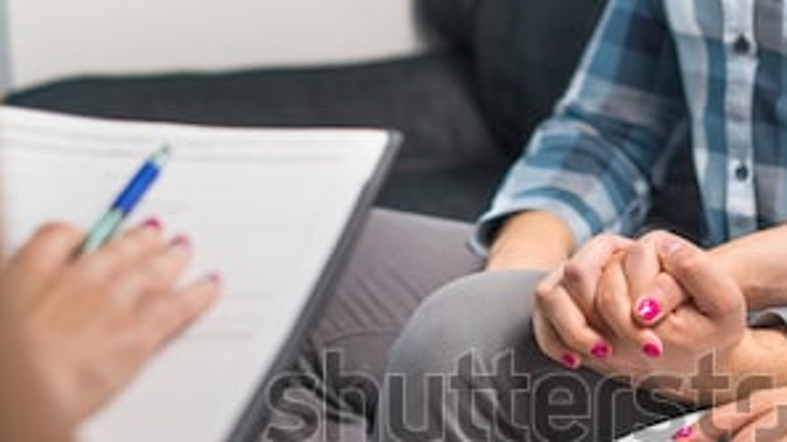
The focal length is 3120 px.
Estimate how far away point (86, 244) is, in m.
2.032
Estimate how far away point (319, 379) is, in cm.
304.8
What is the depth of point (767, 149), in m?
3.068
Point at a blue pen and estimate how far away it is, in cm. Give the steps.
Position in the image: (125, 199)
Opposite edges: (83, 252), (168, 146)
Size in the image = sqrt((168 - 83)**2 + (252 - 146)**2) = 136 px
Real size ~ 9.0 cm
Depth = focal length * real size / size in the image = 3120 * 9.0 / 136 = 206.5 cm
